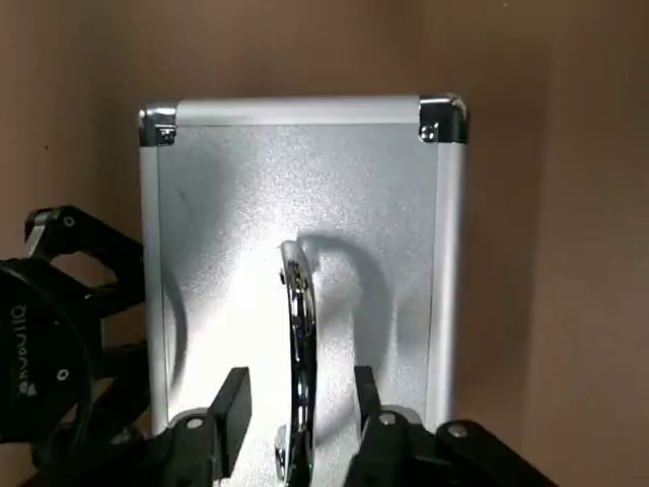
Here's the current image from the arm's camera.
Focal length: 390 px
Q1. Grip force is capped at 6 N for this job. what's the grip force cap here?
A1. The grip force cap is 6 N.

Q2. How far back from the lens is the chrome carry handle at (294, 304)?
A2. 17.7cm

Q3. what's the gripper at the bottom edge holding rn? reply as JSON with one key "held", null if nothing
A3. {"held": null}

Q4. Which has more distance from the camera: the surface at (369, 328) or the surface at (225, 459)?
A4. The surface at (369, 328)

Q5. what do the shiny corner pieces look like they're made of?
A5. They look like polished, chrome-like metal.

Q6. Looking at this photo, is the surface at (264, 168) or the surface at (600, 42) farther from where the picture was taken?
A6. The surface at (600, 42)

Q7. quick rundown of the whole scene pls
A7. A silver case with rounded edge trim and shiny corners sits against a plain brown surface, with a curved chrome handle on its face. Two black gripper fingers reach in from the bottom on either side of the handle, and more black robot hardware shows at the left. Bright glare and shadows fall across the case.

